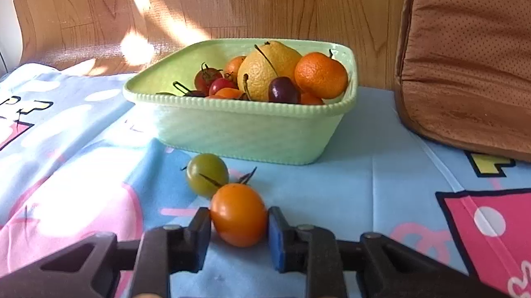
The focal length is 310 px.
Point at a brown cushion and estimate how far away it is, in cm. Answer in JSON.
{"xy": [485, 64], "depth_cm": 27.4}
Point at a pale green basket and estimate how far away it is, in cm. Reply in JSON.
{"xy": [282, 133], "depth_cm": 19.3}
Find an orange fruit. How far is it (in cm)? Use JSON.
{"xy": [321, 75], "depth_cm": 21.9}
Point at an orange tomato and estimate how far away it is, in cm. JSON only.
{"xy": [238, 213], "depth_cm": 13.3}
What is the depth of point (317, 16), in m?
0.347
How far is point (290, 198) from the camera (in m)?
0.187
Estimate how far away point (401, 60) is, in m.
0.325
